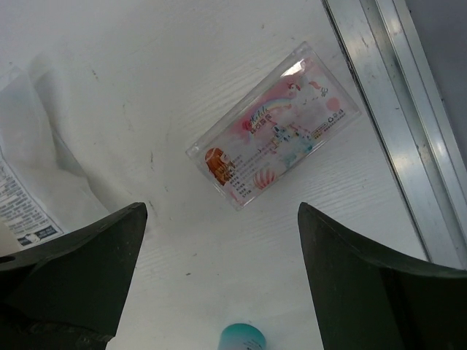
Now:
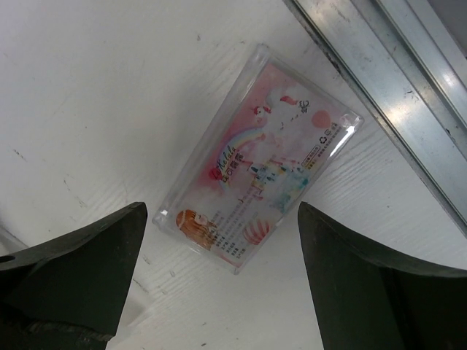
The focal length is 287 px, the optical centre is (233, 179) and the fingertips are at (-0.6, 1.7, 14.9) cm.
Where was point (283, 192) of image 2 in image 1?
[292, 152]
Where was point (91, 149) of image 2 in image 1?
[155, 86]
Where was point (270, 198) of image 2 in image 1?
[281, 154]
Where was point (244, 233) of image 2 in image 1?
[254, 177]
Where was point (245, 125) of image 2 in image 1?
[279, 95]
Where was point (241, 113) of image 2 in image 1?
[279, 85]
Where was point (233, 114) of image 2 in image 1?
[272, 85]
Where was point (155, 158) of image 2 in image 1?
[204, 104]
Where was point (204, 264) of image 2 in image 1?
[215, 197]
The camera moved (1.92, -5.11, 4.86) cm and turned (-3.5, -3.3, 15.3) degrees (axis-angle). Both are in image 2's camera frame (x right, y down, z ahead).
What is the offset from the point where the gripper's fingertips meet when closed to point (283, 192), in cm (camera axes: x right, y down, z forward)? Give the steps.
Same point in image 1: (292, 152)
Lens distortion: small
Without the rotation = (292, 152) rotated by (3.5, 3.3, -15.3) degrees = (298, 117)
Disparity in y = 117 − 192 = -75 px
Pixels from centre = 117 − 179 = -62 px
Depth = (focal length × move down − pixels from centre × move ahead) ÷ disparity = (287 × (-5.11) − (-62) × 4.86) ÷ (-75) = (-1466.57 − (-301.32)) ÷ (-75) = -1165.25 ÷ (-75) = 15.5 cm
Right of the camera = (x − centre x) × depth ÷ focal length = (283 − 233) × 15.5 ÷ 287 = 2.7 cm
Down from the camera = (y − centre y) × depth ÷ focal length = (192 − 179) × 15.5 ÷ 287 = 0.7 cm
From the fingertips = (right, down, depth) − fingertips = (2.7, 0.7, 15.5) − (-0.6, 1.7, 14.9) = (3.3, -1.0, 0.6) cm
Between the fingers? maybe
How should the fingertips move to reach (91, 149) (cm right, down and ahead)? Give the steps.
Same point in image 1: (155, 86)
Lens distortion: small
Without the rotation = (155, 86) rotated by (3.5, 3.3, -15.3) degrees = (147, 90)
Disparity in y = 90 − 149 = -59 px
Pixels from centre = 90 − 179 = -89 px
Depth = (focal length × move down − pixels from centre × move ahead) ÷ disparity = (287 × (-5.11) − (-89) × 4.86) ÷ (-59) = (-1466.57 − (-432.54)) ÷ (-59) = -1034.03 ÷ (-59) = 17.5 cm
Right of the camera = (x − centre x) × depth ÷ focal length = (91 − 233) × 17.5 ÷ 287 = -8.7 cm
Down from the camera = (y − centre y) × depth ÷ focal length = (149 − 179) × 17.5 ÷ 287 = -1.8 cm
From the fingertips = (right, down, depth) − fingertips = (-8.7, -1.8, 17.5) − (-0.6, 1.7, 14.9) = (-8.1, -3.5, 2.6) cm
Between the fingers? no
